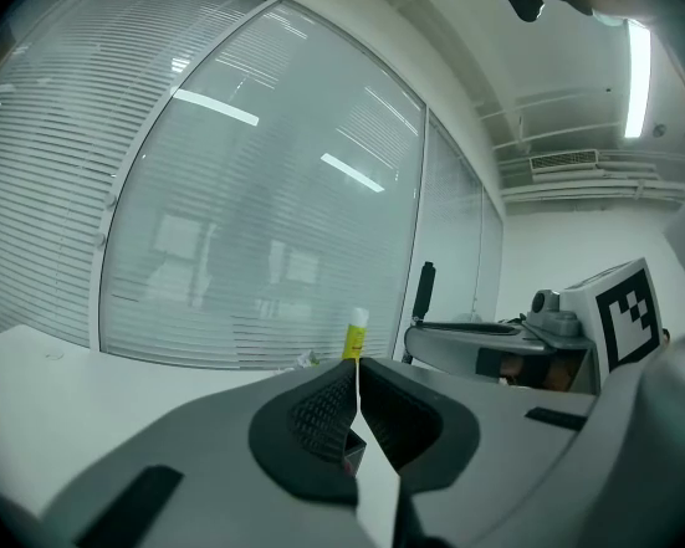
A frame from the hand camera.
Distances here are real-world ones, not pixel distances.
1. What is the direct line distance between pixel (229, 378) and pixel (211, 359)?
7.8 cm.
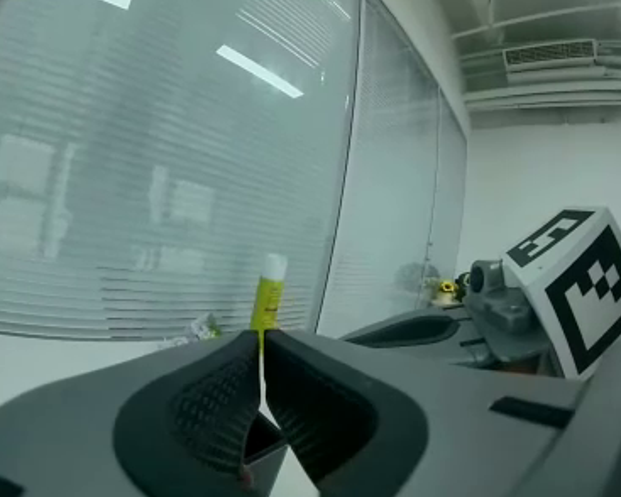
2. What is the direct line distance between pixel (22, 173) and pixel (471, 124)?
357.8 cm.
